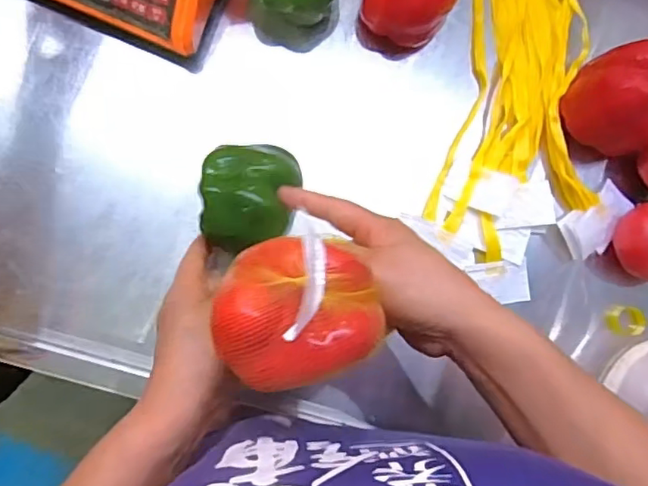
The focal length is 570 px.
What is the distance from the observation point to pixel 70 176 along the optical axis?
1.617 ft

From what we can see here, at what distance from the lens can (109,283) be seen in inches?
18.92

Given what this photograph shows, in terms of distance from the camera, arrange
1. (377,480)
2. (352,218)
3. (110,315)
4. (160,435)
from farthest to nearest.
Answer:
(110,315), (352,218), (160,435), (377,480)

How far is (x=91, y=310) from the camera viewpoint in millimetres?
476

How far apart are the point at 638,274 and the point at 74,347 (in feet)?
1.59

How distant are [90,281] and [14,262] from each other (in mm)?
65

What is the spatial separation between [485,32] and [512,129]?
96 millimetres

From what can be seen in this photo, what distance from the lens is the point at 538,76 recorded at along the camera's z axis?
0.52m

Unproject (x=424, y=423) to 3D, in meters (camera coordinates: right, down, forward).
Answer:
(0.088, 0.156, 0.502)

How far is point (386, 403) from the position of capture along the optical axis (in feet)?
1.83

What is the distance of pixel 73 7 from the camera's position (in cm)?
47.1

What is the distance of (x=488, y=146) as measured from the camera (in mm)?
509

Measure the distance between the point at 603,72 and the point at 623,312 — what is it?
0.694 ft

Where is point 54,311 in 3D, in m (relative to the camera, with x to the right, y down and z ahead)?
(-0.223, 0.056, 0.473)

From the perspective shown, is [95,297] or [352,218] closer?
[352,218]

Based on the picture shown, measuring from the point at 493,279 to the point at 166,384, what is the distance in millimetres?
291

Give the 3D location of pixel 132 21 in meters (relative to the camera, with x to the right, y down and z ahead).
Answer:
(-0.161, -0.188, 0.470)

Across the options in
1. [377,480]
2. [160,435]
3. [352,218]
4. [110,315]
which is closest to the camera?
[377,480]

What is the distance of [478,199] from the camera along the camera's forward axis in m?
0.50

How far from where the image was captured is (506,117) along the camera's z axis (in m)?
0.51

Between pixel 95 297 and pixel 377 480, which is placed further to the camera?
pixel 95 297

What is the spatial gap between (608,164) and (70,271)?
513 mm
